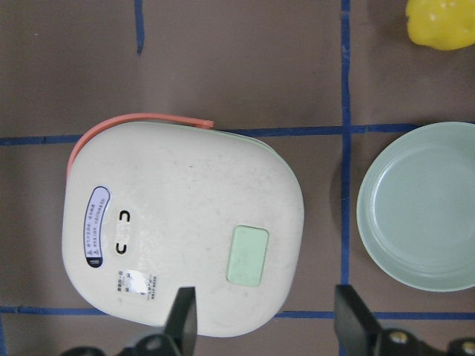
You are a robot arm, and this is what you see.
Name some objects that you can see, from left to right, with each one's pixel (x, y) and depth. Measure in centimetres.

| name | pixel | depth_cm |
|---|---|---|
| white plastic container | [156, 205] | 25.1 |
| light green plate | [415, 209] | 41.1 |
| yellow bell pepper | [439, 24] | 34.8 |

